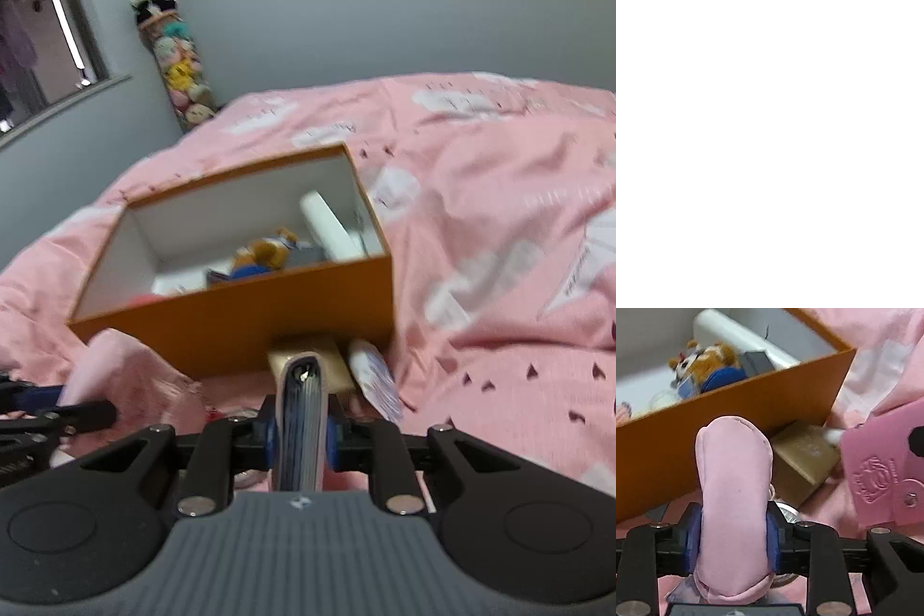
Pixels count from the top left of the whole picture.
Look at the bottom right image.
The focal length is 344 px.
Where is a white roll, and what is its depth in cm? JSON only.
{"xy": [733, 331], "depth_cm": 40.4}
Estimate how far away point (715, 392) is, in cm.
24.2
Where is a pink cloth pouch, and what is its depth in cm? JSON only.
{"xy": [735, 485], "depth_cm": 13.9}
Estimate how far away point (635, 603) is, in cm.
6.2
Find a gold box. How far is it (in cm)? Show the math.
Position in the image: (806, 457)
Endpoints: (775, 434), (823, 483)
Size in pixels = √((823 − 775)² + (483 − 434)²) = 69 px
Physical size ≈ 6.3 cm
Distance = focal length × physical size / size in pixels = 344 × 6.3 / 69 = 31.4 cm
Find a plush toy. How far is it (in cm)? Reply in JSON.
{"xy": [705, 361], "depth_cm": 31.5}
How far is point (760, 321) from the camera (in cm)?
42.0
